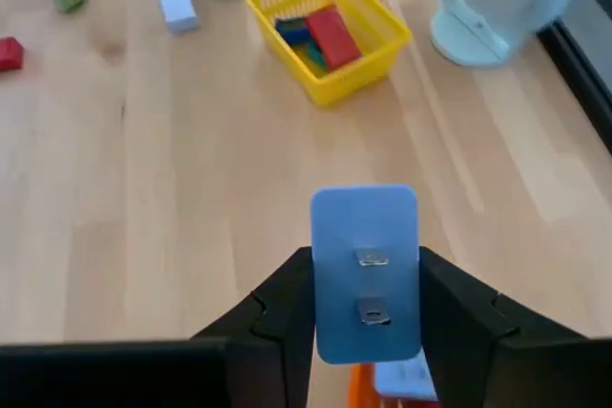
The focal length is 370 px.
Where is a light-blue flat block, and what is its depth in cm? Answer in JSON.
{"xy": [362, 245], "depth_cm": 9.4}
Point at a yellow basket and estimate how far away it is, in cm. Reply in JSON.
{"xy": [329, 41], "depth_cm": 37.6}
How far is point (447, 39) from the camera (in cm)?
41.8
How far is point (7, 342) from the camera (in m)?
0.29
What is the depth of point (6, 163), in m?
0.36
